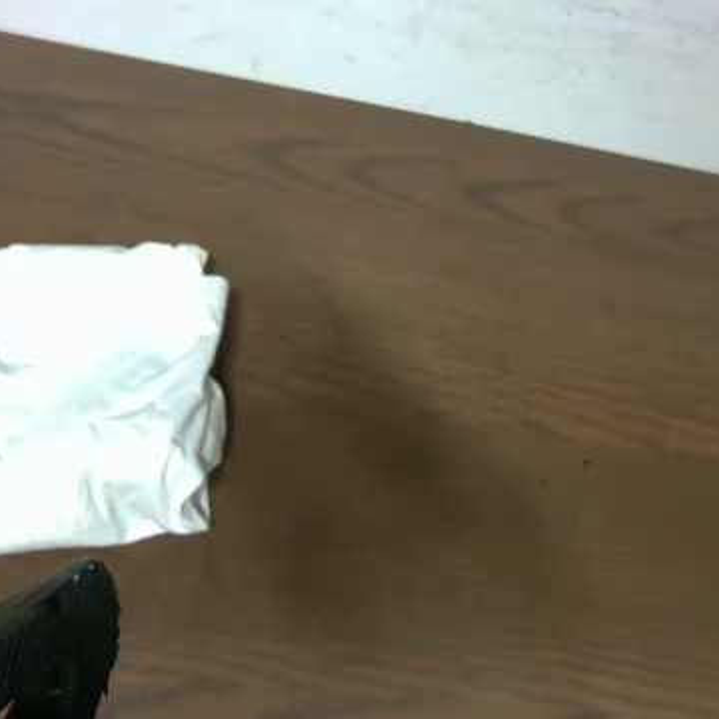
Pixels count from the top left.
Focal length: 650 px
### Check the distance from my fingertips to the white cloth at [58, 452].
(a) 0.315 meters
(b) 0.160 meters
a

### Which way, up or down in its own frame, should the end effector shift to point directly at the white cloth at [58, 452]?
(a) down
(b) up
a

